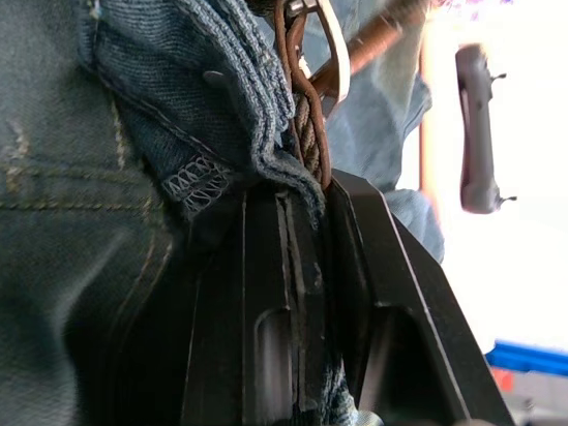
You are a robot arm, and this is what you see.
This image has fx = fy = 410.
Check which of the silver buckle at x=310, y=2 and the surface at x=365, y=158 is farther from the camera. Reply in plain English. Probably the surface at x=365, y=158.
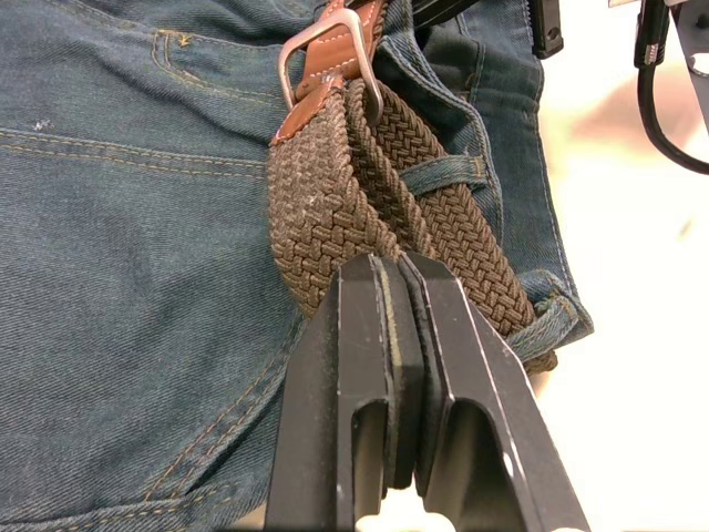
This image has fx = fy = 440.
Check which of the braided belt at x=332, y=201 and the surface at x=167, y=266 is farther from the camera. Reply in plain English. Probably the surface at x=167, y=266.
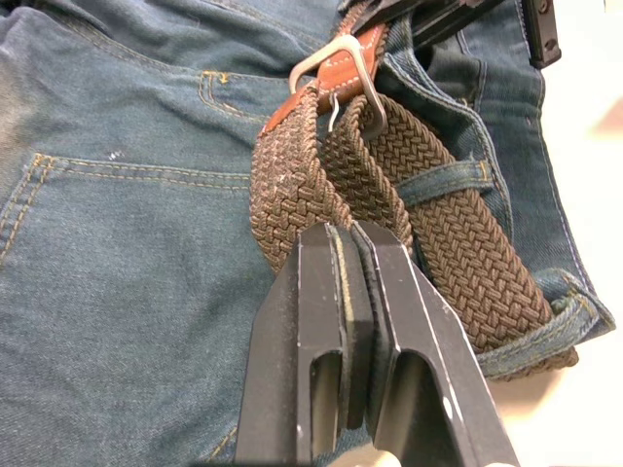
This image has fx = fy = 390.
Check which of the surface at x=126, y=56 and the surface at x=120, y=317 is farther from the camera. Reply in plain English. Probably the surface at x=126, y=56.
